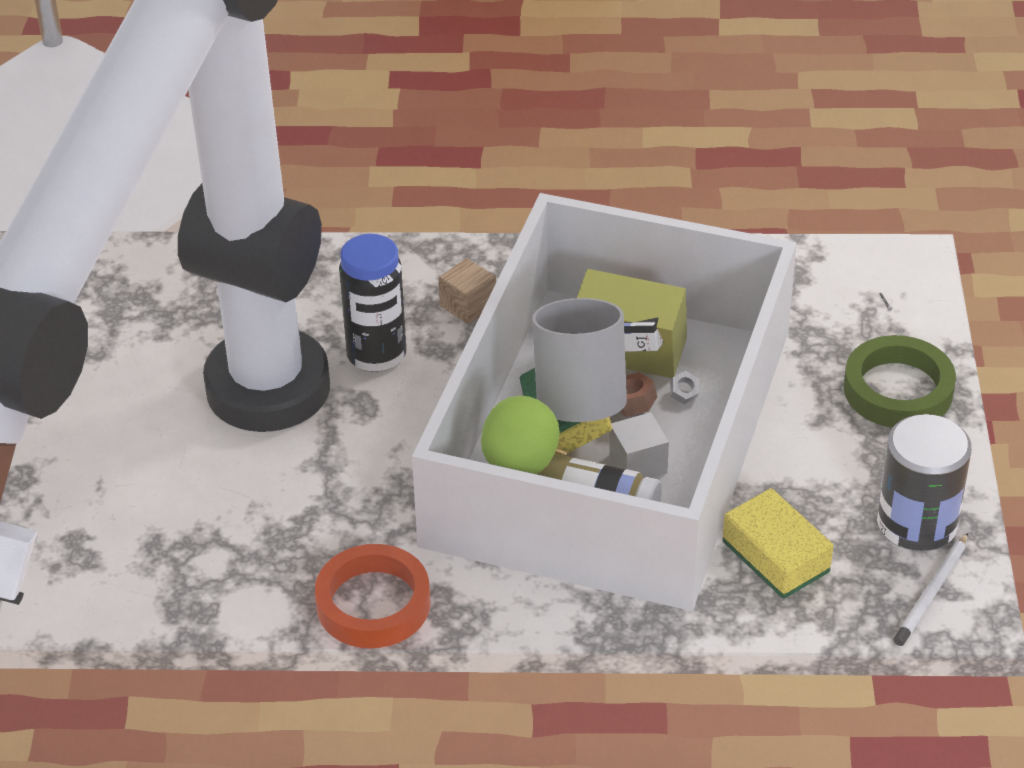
The block @ [466, 290] — depth?
[A] 4 feet
[B] 8 feet
[B]
Is the spot at pixel [1002, 441] or the sponge @ [777, 543] the nearer one?
[A] the sponge @ [777, 543]
[B] the spot at pixel [1002, 441]
[A]
Can you measure the block @ [466, 290] to the mug @ [580, 358] in feet?
1 foot
how far is it the can @ [923, 482] to the spot at pixel [322, 210]
[A] 6 feet
[B] 12 feet
[A]
Tell me: the spot at pixel [694, 444] or the spot at pixel [848, 65], which is nearer the camera?
[A] the spot at pixel [694, 444]
[B] the spot at pixel [848, 65]
[A]
How far are the spot at pixel [984, 374] and the spot at pixel [893, 470] from each other?
[A] 25 feet
[B] 4 feet
[C] 14 feet
[D] 8 feet
[B]
Range to the can @ [923, 482]?
[A] 5 feet
[B] 7 feet
[C] 10 feet
[B]
If I drew a straight line from the sponge @ [777, 543] to the spot at pixel [848, 65], how long would it be?
[A] 6 feet
[B] 13 feet
[A]
